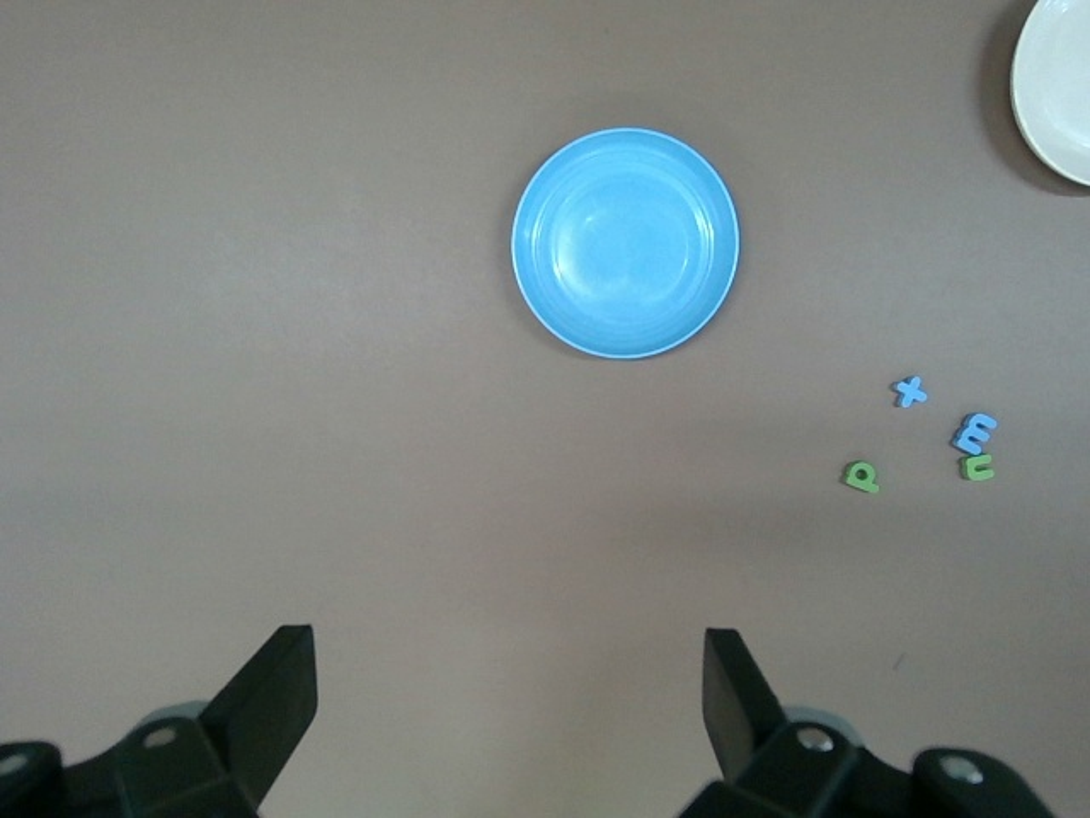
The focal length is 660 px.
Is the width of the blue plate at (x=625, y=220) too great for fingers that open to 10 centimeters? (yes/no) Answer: Yes.
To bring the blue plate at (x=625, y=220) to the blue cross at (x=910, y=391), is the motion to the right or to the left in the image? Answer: Right.
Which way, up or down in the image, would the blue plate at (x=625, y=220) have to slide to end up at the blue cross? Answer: Down.
